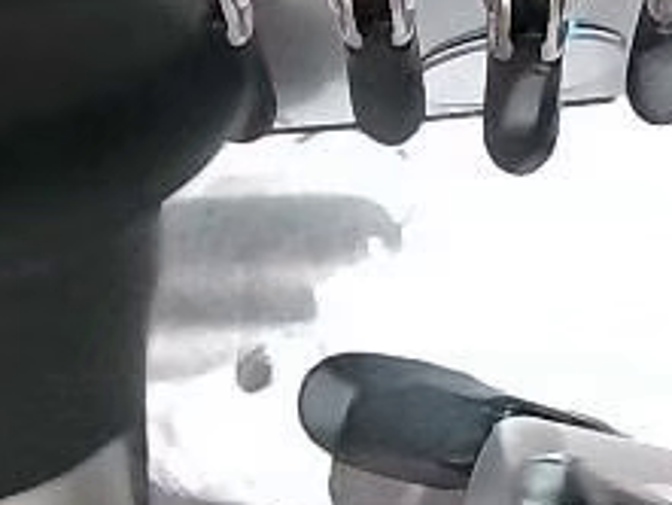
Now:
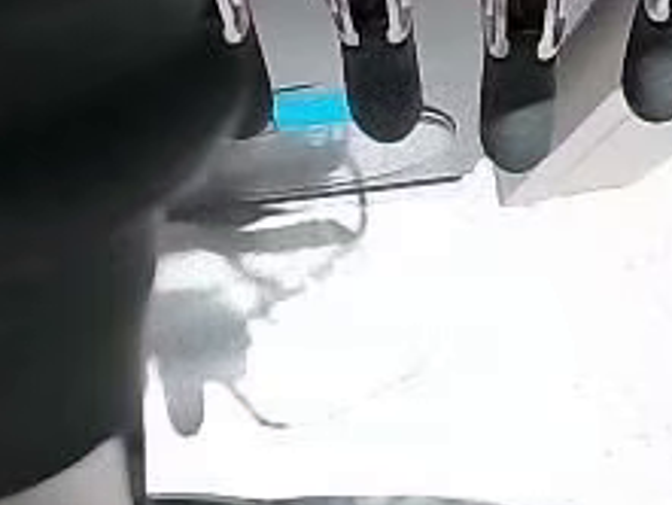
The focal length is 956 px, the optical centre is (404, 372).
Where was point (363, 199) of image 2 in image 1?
hidden
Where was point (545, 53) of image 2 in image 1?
on the gripper
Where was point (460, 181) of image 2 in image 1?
[608, 100]
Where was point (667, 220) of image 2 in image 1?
out of view
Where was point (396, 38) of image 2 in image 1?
on the gripper
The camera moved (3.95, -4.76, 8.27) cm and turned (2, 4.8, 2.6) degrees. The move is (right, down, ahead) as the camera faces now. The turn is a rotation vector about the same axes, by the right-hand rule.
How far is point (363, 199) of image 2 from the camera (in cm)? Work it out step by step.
Same point in image 1: hidden, so can't triangulate
Estimated depth ≈ 54.2 cm
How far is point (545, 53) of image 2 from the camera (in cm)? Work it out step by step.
Same point in image 1: it moves with the camera, so can't triangulate
Estimated depth ≈ 17.5 cm
